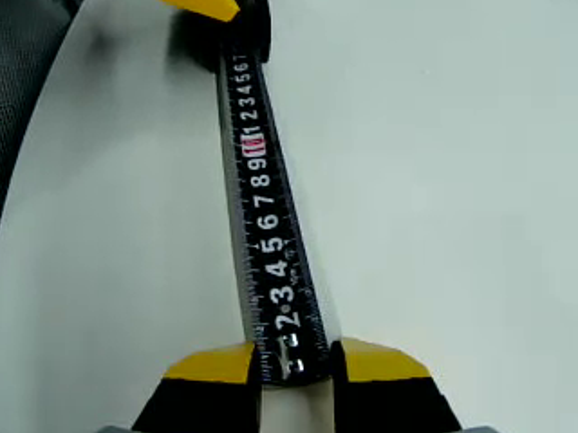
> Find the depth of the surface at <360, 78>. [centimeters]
20.3
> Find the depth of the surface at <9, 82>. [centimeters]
21.1
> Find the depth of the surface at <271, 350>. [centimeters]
11.7
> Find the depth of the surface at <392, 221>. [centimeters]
15.8
